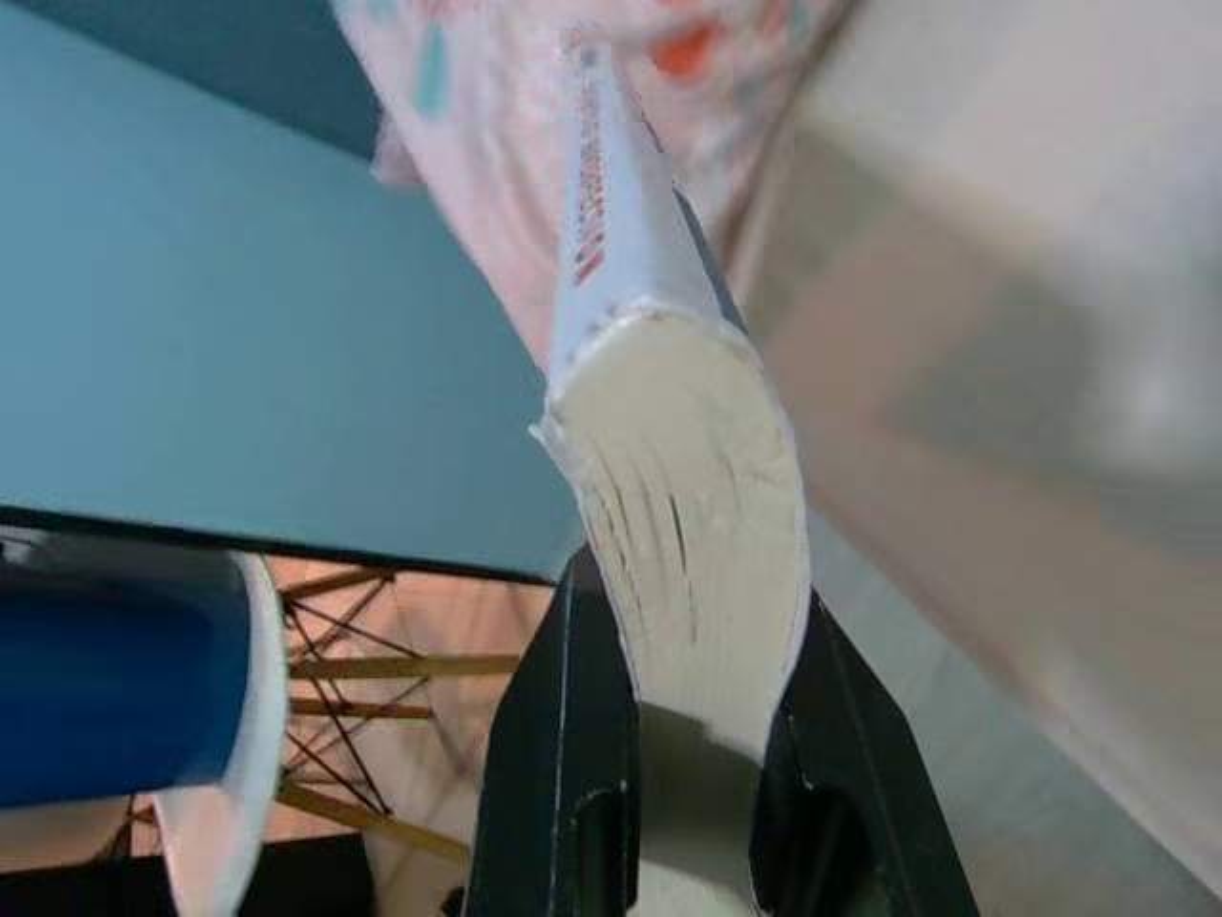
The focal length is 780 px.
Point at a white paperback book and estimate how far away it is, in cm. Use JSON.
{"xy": [663, 425], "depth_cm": 6.3}
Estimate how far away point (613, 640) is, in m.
0.074
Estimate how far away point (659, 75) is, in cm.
34.1
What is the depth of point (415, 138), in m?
0.391
